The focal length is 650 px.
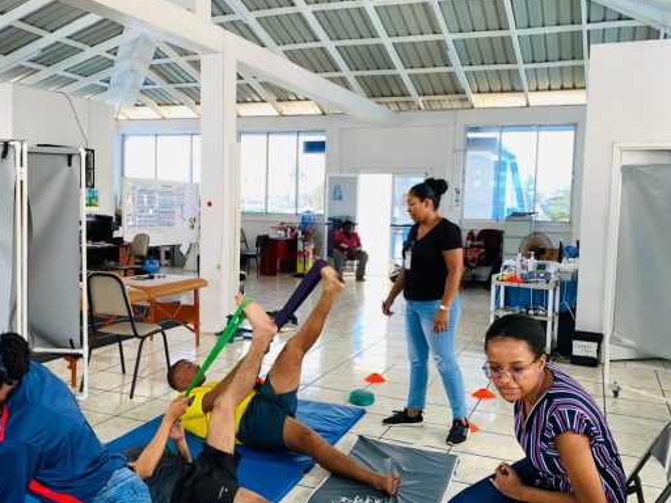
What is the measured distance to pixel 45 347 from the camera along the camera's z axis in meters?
4.14

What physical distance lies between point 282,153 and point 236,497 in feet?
42.0

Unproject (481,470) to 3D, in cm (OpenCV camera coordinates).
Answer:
(78, 118, 352)

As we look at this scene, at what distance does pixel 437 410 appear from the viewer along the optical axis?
14.7 ft

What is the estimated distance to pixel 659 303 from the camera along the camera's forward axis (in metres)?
5.37

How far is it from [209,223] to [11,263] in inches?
136

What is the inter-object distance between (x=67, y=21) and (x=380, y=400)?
31.3 feet

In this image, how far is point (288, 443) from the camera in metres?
3.32

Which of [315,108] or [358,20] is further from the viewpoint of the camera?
[315,108]

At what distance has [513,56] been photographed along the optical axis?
37.4 feet

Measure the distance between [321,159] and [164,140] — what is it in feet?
13.8

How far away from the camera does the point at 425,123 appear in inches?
527

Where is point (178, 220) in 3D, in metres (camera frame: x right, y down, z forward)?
(-2.00, -0.39, 8.21)

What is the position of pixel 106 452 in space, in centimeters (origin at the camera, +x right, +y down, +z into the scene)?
(-67, 59, 185)

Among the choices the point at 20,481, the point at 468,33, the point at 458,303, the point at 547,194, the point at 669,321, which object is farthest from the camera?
the point at 547,194

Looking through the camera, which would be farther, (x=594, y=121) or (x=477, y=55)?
(x=477, y=55)

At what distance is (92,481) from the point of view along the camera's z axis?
5.73ft

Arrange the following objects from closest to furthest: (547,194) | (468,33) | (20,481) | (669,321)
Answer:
(20,481) → (669,321) → (468,33) → (547,194)

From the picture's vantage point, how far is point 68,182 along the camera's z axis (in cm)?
408

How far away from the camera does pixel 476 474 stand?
3.46m

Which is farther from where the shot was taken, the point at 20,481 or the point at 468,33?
the point at 468,33

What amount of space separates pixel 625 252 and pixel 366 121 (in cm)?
831

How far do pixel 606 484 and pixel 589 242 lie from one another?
181 inches
